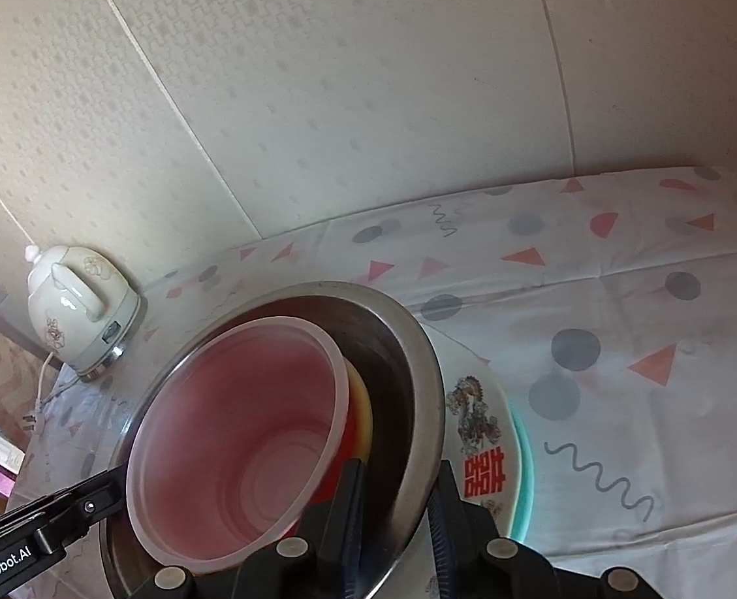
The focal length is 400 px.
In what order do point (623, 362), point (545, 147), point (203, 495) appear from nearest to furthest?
point (203, 495) → point (623, 362) → point (545, 147)

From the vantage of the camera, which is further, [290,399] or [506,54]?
[506,54]

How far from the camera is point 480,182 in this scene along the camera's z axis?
0.431 m

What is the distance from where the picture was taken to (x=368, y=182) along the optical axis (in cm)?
44.5

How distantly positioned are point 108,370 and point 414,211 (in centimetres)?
43.0

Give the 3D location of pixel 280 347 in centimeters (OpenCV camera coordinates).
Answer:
(-3.8, 2.0, 16.9)

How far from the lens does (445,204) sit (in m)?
0.398

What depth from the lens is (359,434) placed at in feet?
0.396

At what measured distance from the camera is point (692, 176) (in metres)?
0.297

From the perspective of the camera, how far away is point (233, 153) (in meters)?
0.428

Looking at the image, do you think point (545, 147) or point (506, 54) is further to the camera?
point (545, 147)

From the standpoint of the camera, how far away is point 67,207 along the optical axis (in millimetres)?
468

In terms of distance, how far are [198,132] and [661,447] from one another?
0.507m

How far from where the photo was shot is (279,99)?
383mm

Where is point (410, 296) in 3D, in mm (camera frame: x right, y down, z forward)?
(32, -2, 313)

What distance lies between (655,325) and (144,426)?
0.294 meters

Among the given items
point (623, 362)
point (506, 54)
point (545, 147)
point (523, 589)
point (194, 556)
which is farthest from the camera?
point (545, 147)

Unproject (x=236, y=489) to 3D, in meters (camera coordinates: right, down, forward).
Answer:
(-0.063, 0.085, 0.164)

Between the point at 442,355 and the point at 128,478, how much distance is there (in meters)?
0.166

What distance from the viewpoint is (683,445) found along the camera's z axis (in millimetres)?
152

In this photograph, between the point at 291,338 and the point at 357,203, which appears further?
the point at 357,203

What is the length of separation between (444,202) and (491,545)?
36.8cm

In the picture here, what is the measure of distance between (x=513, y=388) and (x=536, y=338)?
0.039 m
